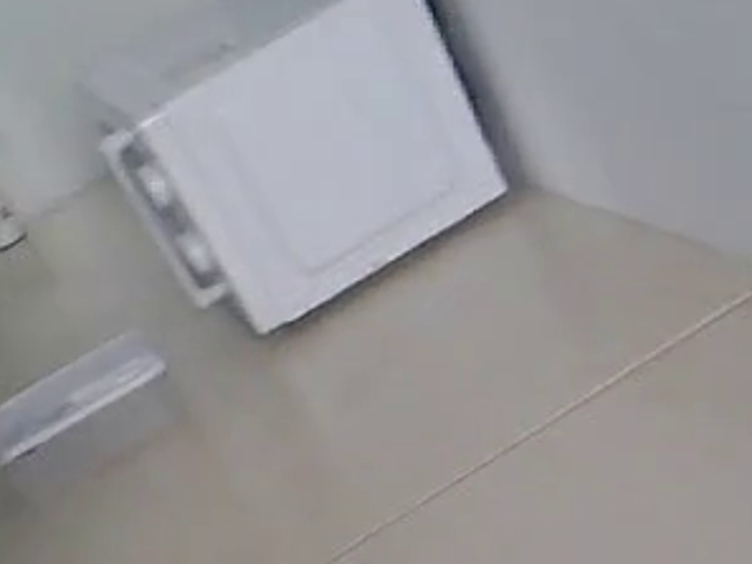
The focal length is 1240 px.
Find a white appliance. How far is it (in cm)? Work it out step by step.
Position in the image: (297, 140)
Endpoints: (141, 213), (457, 76)
Span in the image = √((457 − 141)² + (213 − 76)²) = 344 px
Physical span ≈ 34.6 cm
Distance = focal length × physical span / span in the image = 1240 × 34.6 / 344 = 124.7 cm
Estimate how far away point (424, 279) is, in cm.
123.6
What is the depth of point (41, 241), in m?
1.993
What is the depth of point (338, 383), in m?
1.134
